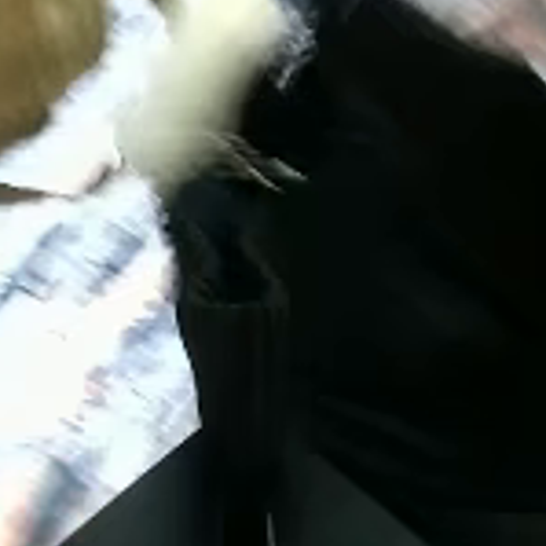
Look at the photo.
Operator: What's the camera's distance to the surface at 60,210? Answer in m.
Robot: 0.329
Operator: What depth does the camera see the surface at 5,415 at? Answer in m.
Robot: 0.317
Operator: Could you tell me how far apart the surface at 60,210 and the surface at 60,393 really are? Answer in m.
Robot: 0.069
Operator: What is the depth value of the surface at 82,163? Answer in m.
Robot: 0.328
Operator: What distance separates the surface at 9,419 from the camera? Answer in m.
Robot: 0.317
